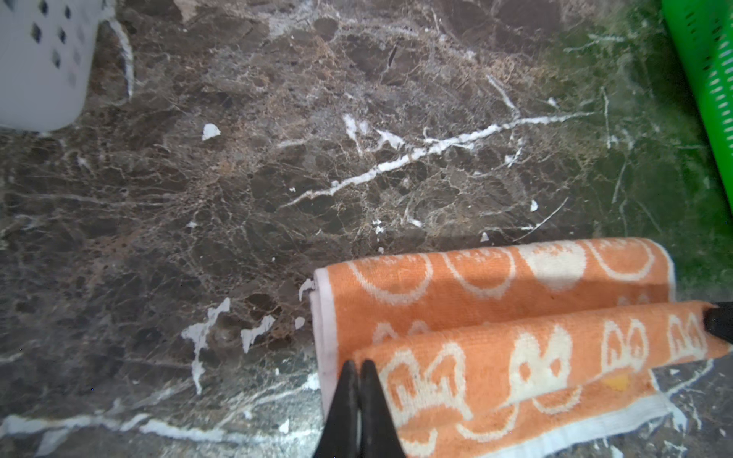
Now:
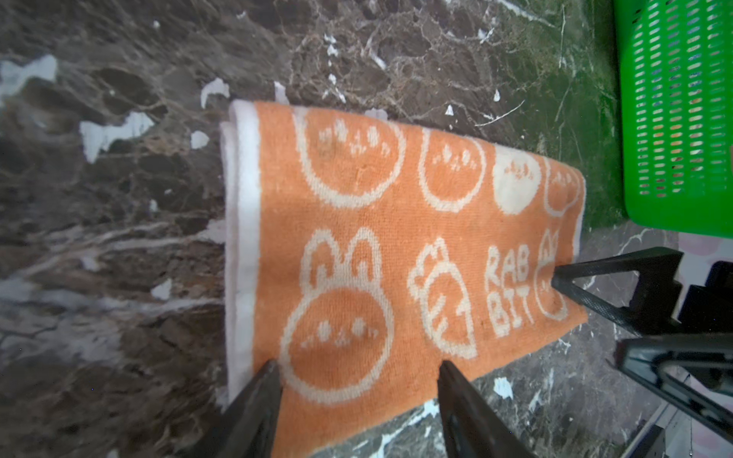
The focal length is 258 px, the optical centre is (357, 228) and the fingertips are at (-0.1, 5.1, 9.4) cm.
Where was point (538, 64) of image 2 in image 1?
[579, 156]
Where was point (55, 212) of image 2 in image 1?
[231, 386]
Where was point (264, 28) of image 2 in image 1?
[332, 234]
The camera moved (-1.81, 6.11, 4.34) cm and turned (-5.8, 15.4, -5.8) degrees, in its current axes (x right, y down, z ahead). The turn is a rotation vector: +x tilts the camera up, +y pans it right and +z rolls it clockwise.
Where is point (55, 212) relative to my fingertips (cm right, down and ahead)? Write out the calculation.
Same point in image 1: (231, 386)
Lens distortion: small, but non-square pixels can throw off triangulation
Estimated depth ≈ 7.7 cm
Right of the camera = (x − centre x) × depth ÷ focal length = (55 − 357) × 7.7 ÷ 258 = -9.0 cm
Down from the camera = (y − centre y) × depth ÷ focal length = (212 − 228) × 7.7 ÷ 258 = -0.5 cm
From the fingertips = (right, down, depth) − fingertips = (-9.0, -0.5, 7.7) − (-0.1, 5.1, 9.4) = (-8.9, -5.6, -1.7) cm
Between the fingers? no
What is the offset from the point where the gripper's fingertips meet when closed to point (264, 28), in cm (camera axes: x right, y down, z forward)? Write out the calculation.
Same point in image 1: (332, 234)
Lens distortion: small
Corrected for the turn = (332, 234) rotated by (5.8, -15.4, 5.8) degrees = (259, 201)
Disparity in y = 201 − 28 = 173 px
Pixels from centre = 201 − 228 = -27 px
Depth = (focal length × move down − pixels from centre × move ahead) ÷ disparity = (258 × 6.11 − (-27) × 4.34) ÷ 173 = (1576.38 − (-117.18)) ÷ 173 = 1693.56 ÷ 173 = 9.8 cm
Right of the camera ≈ -3.5 cm
Down from the camera ≈ -7.2 cm
From the fingertips = (right, down, depth) − fingertips = (-3.5, -7.2, 9.8) − (-0.1, 5.1, 9.4) = (-3.4, -12.3, 0.4) cm
Between the fingers? no
